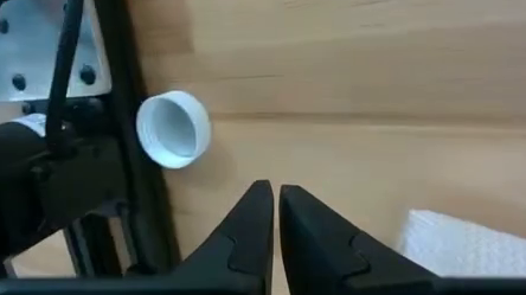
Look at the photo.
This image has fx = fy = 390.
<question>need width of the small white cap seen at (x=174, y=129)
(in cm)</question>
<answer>3.8</answer>
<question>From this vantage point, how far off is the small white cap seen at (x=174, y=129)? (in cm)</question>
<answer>19.3</answer>
